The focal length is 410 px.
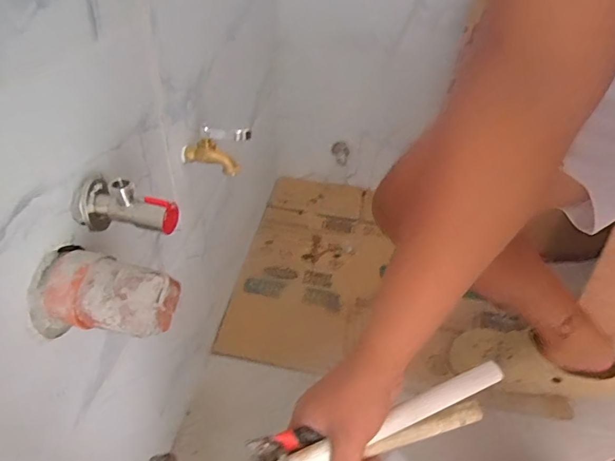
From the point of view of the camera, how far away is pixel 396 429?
37.9 centimetres

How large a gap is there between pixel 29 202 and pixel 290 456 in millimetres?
293

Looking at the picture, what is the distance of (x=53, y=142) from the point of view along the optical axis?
0.311 meters

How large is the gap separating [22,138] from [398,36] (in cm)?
80.9

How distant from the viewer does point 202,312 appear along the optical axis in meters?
0.716

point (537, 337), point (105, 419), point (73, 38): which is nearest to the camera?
point (73, 38)

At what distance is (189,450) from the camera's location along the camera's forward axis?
65.3cm

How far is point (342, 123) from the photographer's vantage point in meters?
1.111

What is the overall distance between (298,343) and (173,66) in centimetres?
55.8

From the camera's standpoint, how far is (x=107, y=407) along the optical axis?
1.937ft

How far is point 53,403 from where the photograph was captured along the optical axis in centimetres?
54.9

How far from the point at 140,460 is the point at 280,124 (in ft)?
2.645

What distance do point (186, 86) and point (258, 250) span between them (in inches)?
20.58

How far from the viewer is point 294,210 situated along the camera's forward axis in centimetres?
111.6

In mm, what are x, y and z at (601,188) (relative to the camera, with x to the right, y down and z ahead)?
(314, -45, 441)

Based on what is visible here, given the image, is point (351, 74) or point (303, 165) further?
point (303, 165)

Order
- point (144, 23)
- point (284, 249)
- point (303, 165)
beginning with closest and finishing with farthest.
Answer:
point (144, 23) → point (284, 249) → point (303, 165)

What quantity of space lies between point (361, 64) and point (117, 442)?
2.998 ft

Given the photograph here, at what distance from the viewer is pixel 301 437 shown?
0.368 metres

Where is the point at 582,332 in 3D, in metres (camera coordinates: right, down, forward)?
(0.440, 0.162, 0.661)

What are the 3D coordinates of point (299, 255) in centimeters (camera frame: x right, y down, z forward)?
(-1.8, 6.0, 99.3)

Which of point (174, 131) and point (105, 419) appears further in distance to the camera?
point (105, 419)
